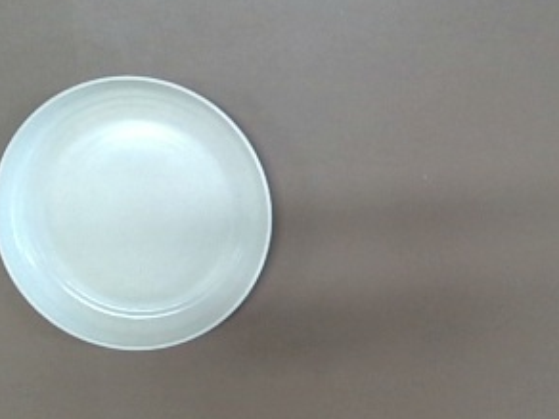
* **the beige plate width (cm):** 19.9
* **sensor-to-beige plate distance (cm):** 54.6
